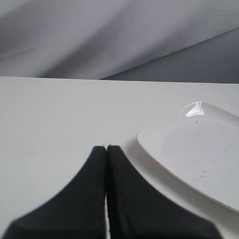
the glossy plate located at 210,159 L/R: right
axial distance tip to the glossy plate located at 210,159: 20.2 cm
